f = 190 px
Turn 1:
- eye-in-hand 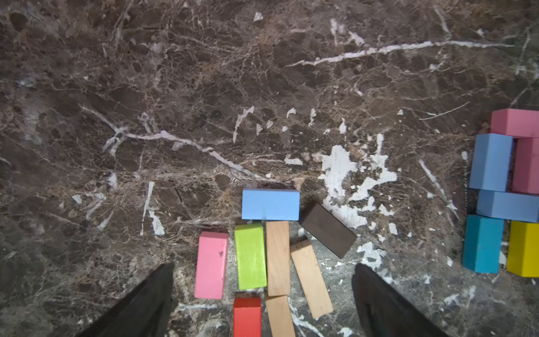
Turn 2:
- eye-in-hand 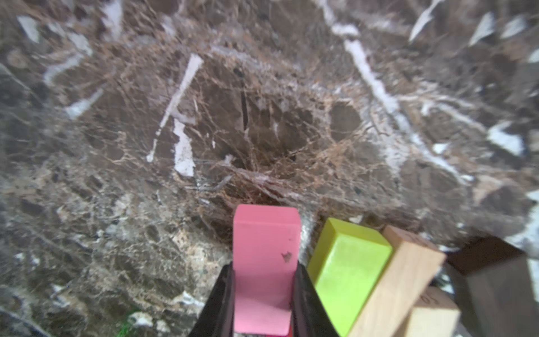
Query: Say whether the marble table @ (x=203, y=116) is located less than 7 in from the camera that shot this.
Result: Yep
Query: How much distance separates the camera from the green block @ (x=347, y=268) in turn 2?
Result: The camera is 3.8 in from the green block @ (x=347, y=268) in turn 2.
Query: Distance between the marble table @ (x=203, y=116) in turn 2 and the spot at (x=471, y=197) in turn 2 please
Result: Straight line: 5.8 in.
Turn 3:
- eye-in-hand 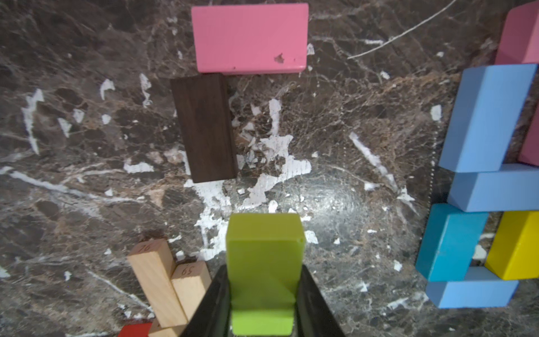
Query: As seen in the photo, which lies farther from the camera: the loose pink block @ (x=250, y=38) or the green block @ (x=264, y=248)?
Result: The loose pink block is further.
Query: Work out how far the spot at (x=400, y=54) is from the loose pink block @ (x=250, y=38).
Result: Close to 3.7 in.
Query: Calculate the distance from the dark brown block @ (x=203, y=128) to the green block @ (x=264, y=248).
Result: About 2.9 in, straight-line.
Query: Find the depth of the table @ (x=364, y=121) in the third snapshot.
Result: I'd estimate 5.1 in.
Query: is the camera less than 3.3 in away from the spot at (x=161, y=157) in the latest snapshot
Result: Nope
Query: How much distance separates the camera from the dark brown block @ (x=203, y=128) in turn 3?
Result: 4.5 in, roughly.
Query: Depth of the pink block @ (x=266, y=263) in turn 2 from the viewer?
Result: The pink block @ (x=266, y=263) in turn 2 sits about 3.3 in away.
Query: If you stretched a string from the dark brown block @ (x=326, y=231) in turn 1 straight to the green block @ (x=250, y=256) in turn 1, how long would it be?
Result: Just about 3.3 in.
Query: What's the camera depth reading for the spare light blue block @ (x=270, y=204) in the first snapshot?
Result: The spare light blue block @ (x=270, y=204) in the first snapshot sits about 7.7 in away.
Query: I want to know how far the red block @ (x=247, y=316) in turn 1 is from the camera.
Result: It's roughly 7.8 in from the lens.
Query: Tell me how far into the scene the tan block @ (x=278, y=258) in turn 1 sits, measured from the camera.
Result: That's 7.8 in.
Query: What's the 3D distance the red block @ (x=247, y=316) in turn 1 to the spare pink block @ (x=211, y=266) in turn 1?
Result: It comes to 2.5 in.
